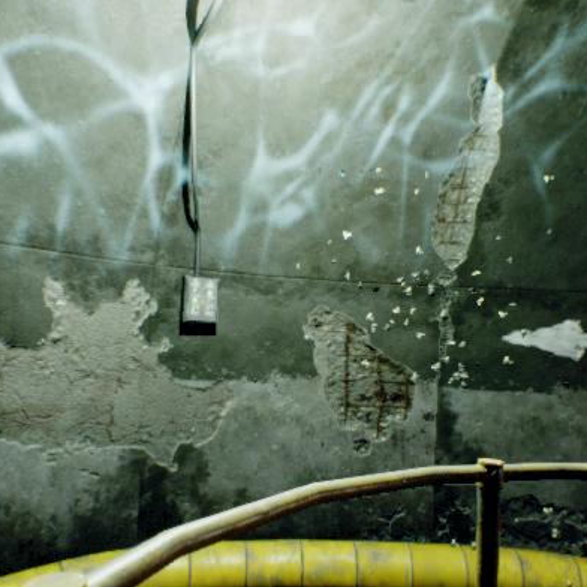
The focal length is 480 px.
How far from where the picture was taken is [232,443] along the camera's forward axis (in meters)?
4.28

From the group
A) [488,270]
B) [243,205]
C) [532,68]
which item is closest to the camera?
[532,68]

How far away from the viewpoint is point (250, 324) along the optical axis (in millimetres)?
4401

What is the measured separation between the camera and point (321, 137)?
3998 mm

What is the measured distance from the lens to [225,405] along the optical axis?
14.1 ft

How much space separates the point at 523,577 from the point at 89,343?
163 inches

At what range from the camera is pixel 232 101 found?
12.3 ft

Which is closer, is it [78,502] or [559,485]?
[78,502]

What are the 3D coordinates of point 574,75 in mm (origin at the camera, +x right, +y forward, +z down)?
(2031, 3613, -1548)

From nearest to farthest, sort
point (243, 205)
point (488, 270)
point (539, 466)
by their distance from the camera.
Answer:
point (539, 466), point (243, 205), point (488, 270)

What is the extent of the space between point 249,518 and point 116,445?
3.52 m

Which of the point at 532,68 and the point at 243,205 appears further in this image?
the point at 243,205

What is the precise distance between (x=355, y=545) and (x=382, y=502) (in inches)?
20.7

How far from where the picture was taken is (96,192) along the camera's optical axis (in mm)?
3799

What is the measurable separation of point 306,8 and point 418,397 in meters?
3.26

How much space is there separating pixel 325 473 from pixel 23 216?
329cm

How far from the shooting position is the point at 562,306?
4.49m

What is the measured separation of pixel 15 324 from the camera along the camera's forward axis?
142 inches

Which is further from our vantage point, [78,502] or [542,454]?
[542,454]

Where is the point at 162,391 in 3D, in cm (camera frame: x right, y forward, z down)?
(-114, 414, 87)

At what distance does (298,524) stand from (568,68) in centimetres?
429

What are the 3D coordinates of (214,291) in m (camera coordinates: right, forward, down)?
(-0.67, 4.16, 0.00)

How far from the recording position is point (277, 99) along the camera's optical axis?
3.77 m
